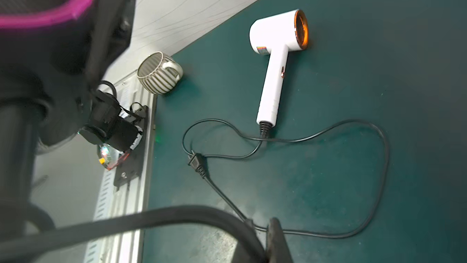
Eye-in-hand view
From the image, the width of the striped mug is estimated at 0.114 m.
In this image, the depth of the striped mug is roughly 0.602 m.
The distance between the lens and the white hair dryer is 0.477 m.
